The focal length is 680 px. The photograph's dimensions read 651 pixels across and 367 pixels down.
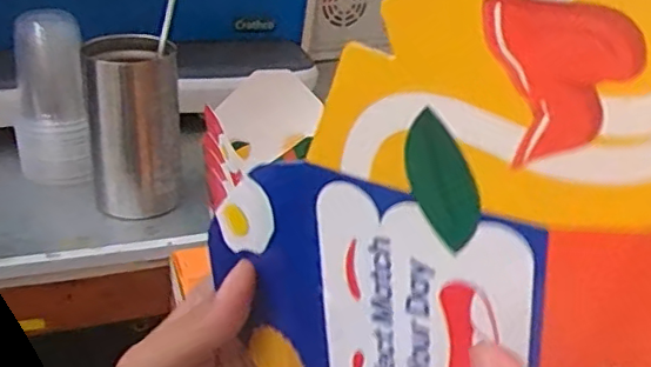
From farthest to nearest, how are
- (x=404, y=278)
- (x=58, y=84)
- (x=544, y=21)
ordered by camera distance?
(x=58, y=84)
(x=404, y=278)
(x=544, y=21)

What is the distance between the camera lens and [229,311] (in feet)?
0.699

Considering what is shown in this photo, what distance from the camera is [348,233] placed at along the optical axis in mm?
182

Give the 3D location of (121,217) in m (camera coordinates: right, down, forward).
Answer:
(-0.199, 0.033, 0.660)

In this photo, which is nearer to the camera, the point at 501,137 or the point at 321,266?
the point at 501,137

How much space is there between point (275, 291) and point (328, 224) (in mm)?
39

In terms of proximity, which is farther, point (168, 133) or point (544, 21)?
point (168, 133)

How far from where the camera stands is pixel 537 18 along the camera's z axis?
136 millimetres

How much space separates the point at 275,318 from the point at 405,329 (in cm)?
5.0

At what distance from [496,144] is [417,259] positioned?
39mm

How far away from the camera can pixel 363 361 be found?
196 mm

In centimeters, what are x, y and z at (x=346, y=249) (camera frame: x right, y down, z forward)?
(0.6, 1.8, 18.5)

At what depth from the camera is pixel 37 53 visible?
2.276ft

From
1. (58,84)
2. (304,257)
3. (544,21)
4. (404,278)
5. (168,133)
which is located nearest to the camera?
(544,21)

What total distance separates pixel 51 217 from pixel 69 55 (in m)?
0.169

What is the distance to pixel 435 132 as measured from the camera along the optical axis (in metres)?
0.156

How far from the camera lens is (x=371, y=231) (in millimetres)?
177

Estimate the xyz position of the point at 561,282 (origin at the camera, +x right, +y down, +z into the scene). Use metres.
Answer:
(0.058, 0.024, 0.165)

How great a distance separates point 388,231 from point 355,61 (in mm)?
44

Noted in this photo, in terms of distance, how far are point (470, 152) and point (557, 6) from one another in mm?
36

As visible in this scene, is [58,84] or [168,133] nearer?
[168,133]

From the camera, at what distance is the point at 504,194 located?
0.154 metres

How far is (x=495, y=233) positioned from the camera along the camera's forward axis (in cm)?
15.9
